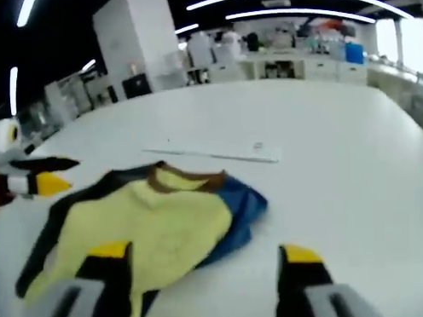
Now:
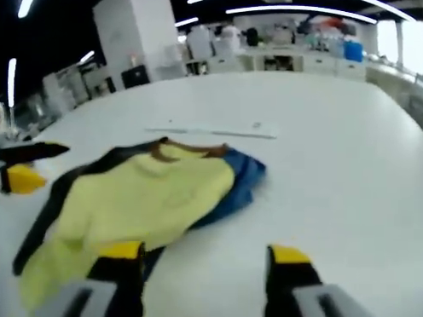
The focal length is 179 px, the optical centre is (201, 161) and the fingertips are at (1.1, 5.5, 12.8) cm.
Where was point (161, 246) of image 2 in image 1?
[155, 289]
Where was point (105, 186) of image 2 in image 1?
[101, 214]
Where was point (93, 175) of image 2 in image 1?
[89, 202]
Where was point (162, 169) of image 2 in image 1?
[158, 200]
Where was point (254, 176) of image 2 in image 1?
[254, 213]
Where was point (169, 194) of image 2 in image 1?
[164, 231]
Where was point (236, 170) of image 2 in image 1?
[234, 209]
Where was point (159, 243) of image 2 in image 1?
[153, 285]
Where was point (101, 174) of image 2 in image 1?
[98, 200]
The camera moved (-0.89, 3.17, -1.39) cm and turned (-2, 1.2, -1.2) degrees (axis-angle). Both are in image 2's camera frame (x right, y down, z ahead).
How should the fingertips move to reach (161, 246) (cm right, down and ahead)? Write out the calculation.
Match in image 1: (155, 289)
Lens distortion: too large to triangulate
Estimated depth ≈ 16.0 cm
Right of the camera ≈ -4.0 cm
Down from the camera ≈ 8.4 cm
Offset = (right, down, depth) − fingertips = (-4.0, 8.4, 16.0) − (1.1, 5.5, 12.8) = (-5.1, 2.9, 3.2) cm
Between the fingers? no
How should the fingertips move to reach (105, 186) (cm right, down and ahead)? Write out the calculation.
Match in image 1: (101, 214)
Lens distortion: too large to triangulate
Estimated depth ≈ 24.7 cm
Right of the camera ≈ -14.9 cm
Down from the camera ≈ 3.8 cm
Offset = (right, down, depth) − fingertips = (-14.9, 3.8, 24.7) − (1.1, 5.5, 12.8) = (-16.0, -1.7, 11.9) cm
Between the fingers? no
